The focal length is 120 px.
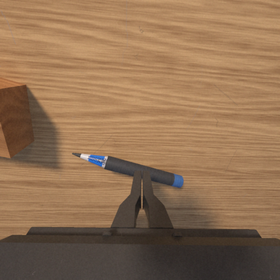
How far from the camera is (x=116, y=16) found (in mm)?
79

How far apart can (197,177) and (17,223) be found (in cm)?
29.8

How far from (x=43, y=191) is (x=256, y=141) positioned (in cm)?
26.6

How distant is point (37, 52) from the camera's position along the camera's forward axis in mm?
88

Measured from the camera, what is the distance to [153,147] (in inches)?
5.22

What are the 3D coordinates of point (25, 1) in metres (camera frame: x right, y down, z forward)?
(-0.070, -0.085, 0.075)

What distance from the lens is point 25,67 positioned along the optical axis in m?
0.09

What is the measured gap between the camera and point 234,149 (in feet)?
0.45

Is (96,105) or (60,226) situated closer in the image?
(96,105)

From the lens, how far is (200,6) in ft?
0.26

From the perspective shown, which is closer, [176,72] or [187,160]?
[176,72]

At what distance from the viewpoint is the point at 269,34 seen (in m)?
0.09

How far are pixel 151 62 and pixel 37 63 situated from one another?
85mm

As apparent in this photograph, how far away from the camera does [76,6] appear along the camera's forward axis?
7.7 centimetres

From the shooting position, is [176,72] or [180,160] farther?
[180,160]

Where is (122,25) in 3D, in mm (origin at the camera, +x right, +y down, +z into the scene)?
(-11, -76, 82)

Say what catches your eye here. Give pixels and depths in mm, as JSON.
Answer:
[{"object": "marker", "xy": [131, 167], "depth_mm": 131}]

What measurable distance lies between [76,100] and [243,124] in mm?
158
